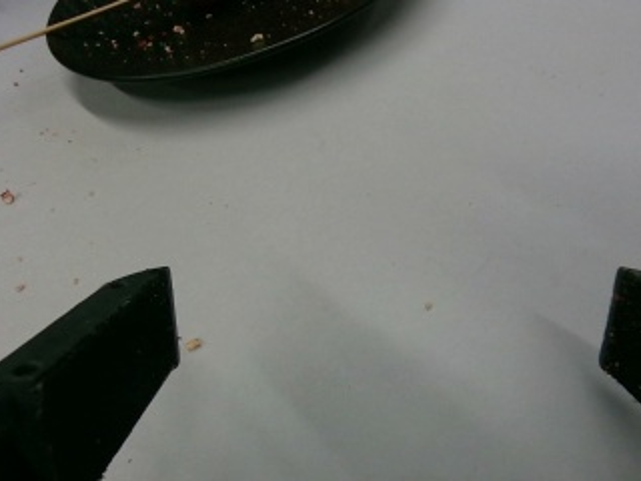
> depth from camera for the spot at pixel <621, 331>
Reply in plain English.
Somewhere near 7.5 cm.
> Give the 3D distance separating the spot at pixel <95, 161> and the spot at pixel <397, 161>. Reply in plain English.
Looks like 13.3 cm.
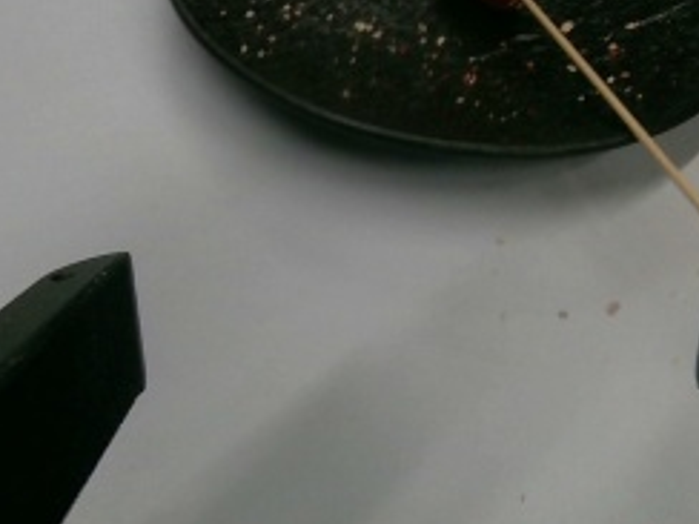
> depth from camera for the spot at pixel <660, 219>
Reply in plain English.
Somewhere near 18.3 cm.
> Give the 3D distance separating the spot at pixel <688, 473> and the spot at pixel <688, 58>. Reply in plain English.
Looks like 12.9 cm.
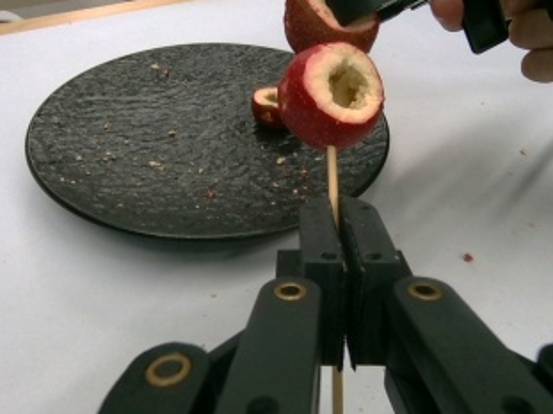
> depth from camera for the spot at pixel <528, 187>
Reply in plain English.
Somewhere near 23.5 cm.
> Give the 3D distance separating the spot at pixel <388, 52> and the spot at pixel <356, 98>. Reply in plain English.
Looks like 29.6 cm.
